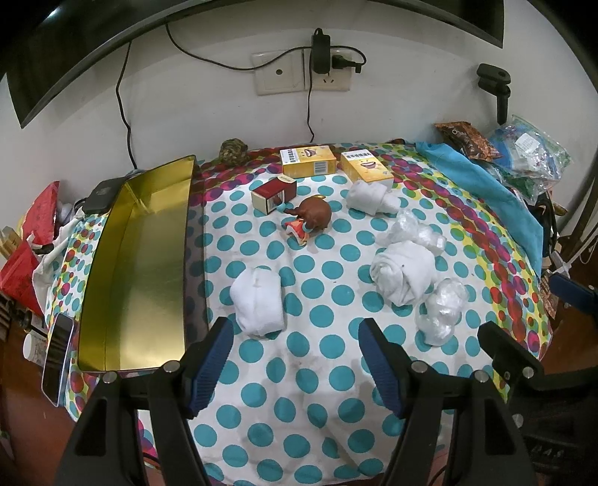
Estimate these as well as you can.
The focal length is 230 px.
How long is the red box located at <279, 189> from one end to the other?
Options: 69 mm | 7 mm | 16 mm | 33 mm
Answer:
69 mm
